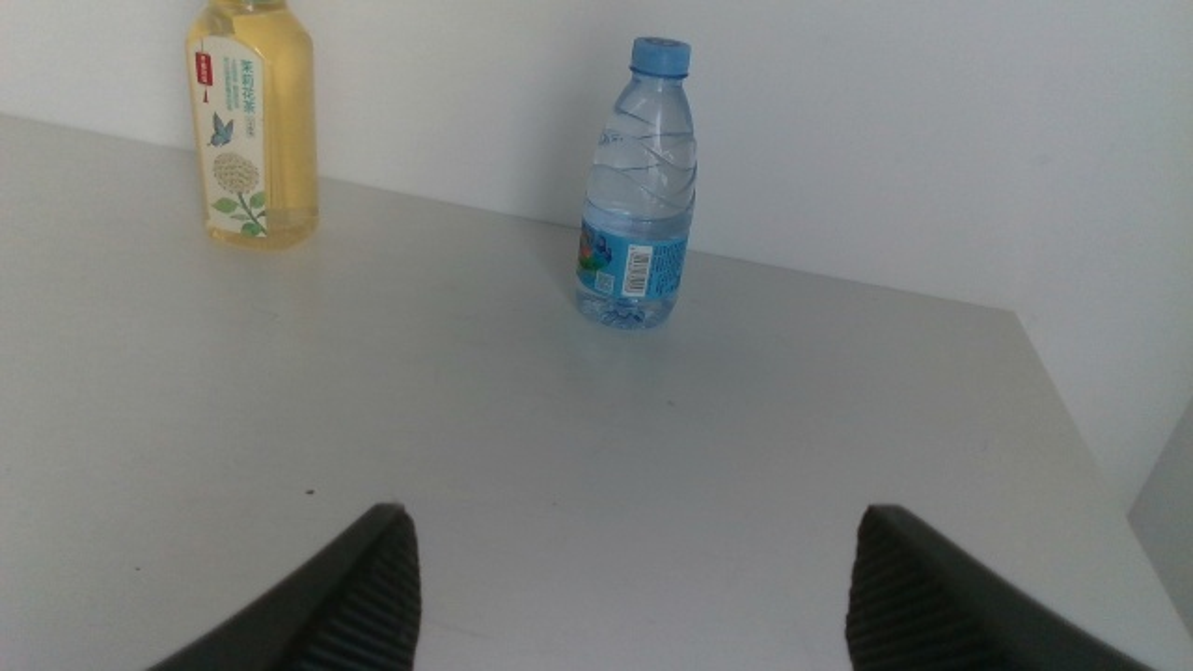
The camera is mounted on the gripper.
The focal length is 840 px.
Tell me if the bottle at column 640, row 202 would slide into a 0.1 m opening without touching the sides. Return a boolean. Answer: true
